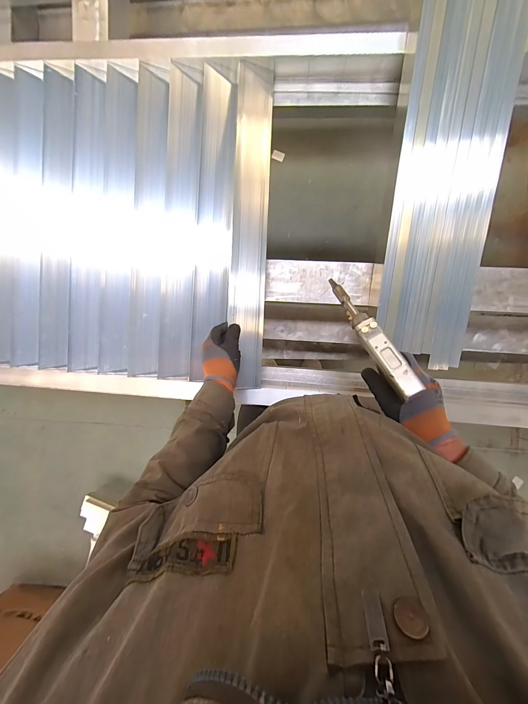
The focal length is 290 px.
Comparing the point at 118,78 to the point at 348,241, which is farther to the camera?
the point at 348,241

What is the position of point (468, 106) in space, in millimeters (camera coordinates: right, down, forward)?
(379, -455, 529)

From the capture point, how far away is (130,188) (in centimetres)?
65.3

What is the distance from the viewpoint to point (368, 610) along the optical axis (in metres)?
0.162

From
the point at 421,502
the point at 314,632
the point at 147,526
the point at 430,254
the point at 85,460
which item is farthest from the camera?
the point at 85,460

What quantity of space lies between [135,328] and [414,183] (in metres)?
0.656

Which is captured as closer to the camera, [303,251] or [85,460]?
[303,251]

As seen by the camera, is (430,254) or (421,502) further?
(430,254)

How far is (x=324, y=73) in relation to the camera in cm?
63.8

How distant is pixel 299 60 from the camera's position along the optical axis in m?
0.629

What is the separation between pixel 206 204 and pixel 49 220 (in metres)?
0.378

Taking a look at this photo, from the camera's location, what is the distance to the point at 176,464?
0.441 meters

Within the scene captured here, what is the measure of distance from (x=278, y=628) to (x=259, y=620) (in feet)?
0.042

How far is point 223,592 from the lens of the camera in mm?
192

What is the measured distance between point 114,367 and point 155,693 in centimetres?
62.2

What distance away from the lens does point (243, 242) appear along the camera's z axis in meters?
0.611

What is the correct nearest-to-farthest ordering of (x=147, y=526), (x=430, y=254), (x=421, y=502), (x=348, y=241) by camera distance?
(x=421, y=502) < (x=147, y=526) < (x=430, y=254) < (x=348, y=241)

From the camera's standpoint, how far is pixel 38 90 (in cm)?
64.6

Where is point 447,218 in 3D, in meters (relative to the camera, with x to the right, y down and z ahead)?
(0.359, -0.262, 0.557)

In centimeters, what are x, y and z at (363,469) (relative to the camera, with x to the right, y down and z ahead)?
(9.5, 11.2, 27.2)

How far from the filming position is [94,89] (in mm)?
646

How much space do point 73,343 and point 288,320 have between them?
1.780ft

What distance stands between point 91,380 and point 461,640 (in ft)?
2.482
